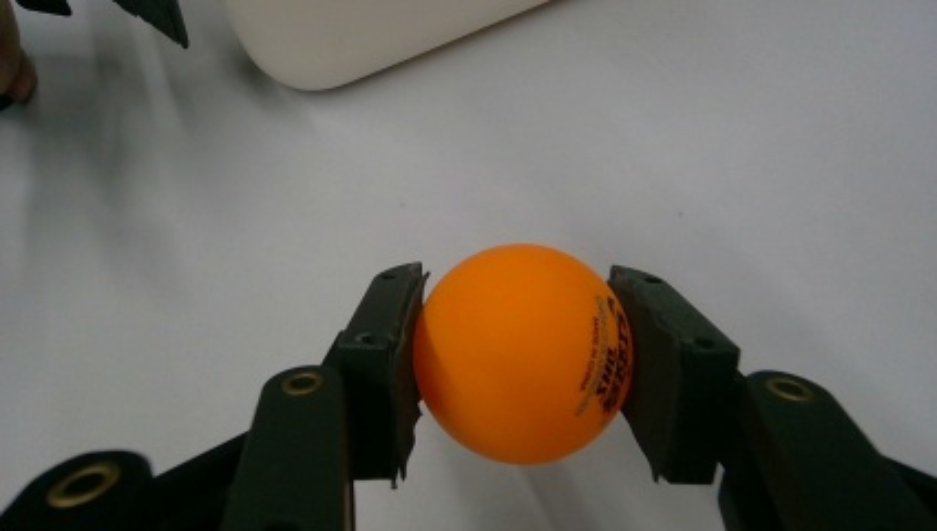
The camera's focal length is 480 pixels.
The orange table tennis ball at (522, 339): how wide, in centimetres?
The real width of the orange table tennis ball at (522, 339) is roughly 3.6 cm.
